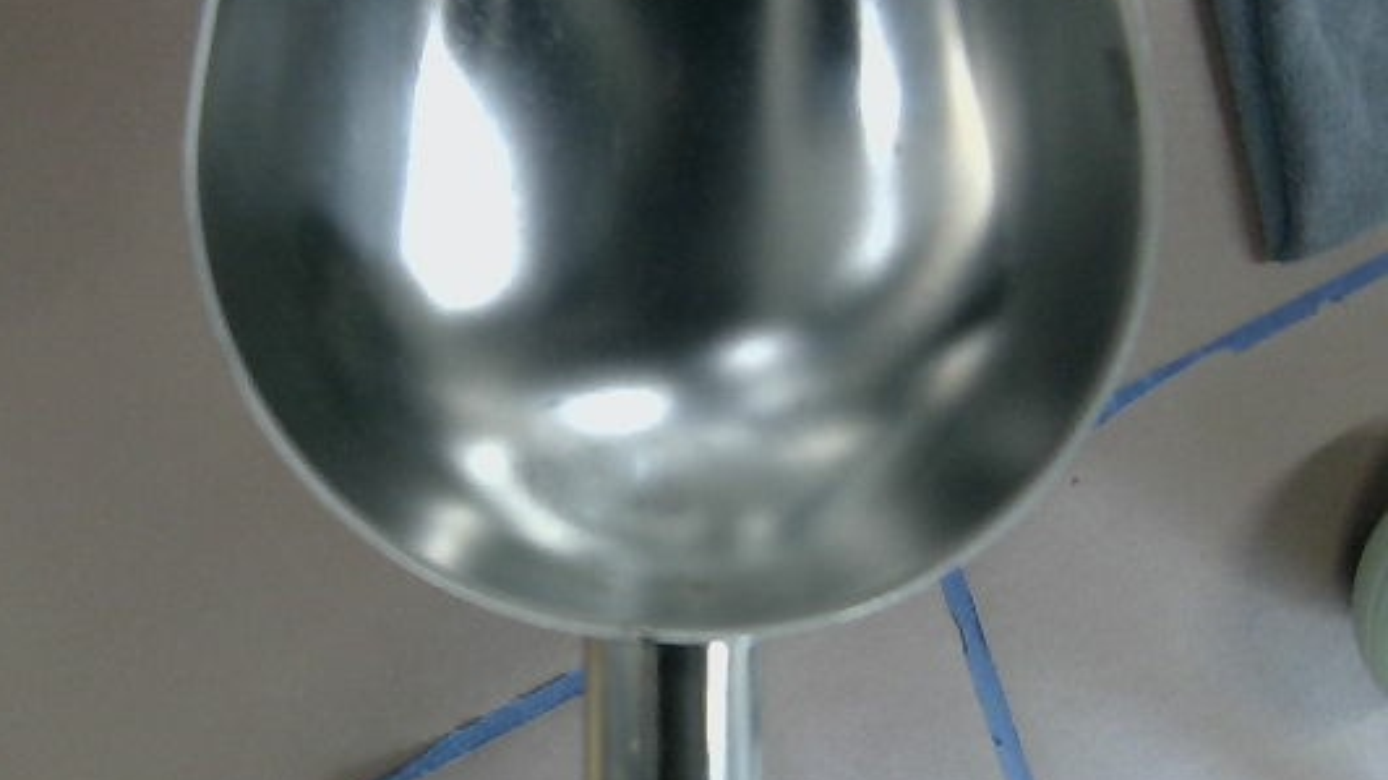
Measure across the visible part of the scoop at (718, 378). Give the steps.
Physical size ~ 7.7 cm
Opposite edges: (243, 378), (1107, 378)
Apparent size = 1107 - 243 = 864 px
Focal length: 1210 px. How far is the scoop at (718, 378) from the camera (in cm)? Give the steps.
Depth = focal length * physical size / apparent size = 1210 * 7.7 / 864 = 10.8 cm
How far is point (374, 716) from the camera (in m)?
0.400
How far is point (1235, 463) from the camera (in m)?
0.461
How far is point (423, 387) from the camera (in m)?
0.108
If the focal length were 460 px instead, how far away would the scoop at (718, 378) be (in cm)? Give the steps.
Depth = focal length * physical size / apparent size = 460 * 7.7 / 864 = 4.1 cm
